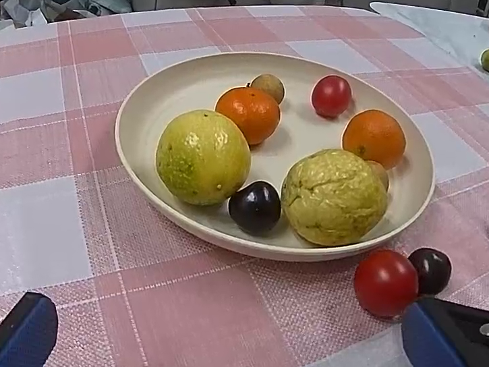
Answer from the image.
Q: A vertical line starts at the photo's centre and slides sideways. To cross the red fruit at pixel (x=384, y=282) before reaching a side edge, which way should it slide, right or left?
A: right
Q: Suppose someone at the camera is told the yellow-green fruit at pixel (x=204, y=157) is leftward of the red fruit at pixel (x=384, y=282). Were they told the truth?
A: yes
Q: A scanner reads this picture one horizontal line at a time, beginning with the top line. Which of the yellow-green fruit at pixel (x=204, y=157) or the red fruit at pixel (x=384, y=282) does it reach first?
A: the yellow-green fruit
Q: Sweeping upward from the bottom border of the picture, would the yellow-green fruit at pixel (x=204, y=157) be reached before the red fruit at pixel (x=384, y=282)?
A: no
